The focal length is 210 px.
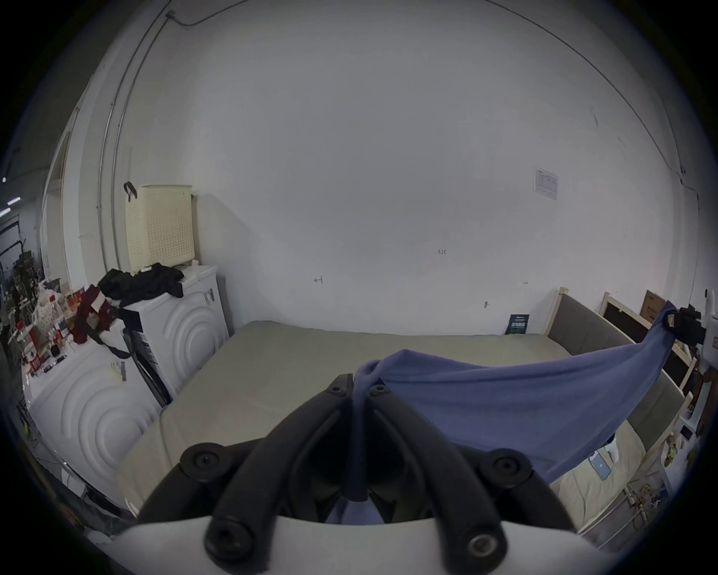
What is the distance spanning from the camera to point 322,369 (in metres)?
0.838

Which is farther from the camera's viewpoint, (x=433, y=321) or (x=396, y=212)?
(x=433, y=321)

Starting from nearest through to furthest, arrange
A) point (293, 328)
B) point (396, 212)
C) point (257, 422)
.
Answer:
point (257, 422), point (396, 212), point (293, 328)

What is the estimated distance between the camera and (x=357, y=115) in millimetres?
820

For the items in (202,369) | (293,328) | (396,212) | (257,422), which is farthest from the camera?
(293,328)

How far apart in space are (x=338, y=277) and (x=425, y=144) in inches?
32.12

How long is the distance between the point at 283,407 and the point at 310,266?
70.4 cm

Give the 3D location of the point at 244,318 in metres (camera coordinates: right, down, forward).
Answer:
(-0.746, 0.191, 1.238)

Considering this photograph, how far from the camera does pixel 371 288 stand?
1.116m

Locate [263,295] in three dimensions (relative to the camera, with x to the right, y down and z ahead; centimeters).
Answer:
(-56.9, 4.4, 117.3)

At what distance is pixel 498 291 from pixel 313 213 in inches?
44.04

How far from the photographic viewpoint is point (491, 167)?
2.811 ft

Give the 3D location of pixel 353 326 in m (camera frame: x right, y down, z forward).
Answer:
(-0.033, 0.218, 1.200)

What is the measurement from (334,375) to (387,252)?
63.2 centimetres

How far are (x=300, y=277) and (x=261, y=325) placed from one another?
359 mm

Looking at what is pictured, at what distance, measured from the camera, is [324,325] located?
1211mm

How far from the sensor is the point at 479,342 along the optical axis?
41.36 inches

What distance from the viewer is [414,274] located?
3.541 feet

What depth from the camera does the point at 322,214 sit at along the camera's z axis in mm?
1005

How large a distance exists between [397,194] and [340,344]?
0.783m

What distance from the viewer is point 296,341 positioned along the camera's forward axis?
1.001m

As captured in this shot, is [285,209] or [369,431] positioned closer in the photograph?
[369,431]

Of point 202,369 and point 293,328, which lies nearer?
point 202,369
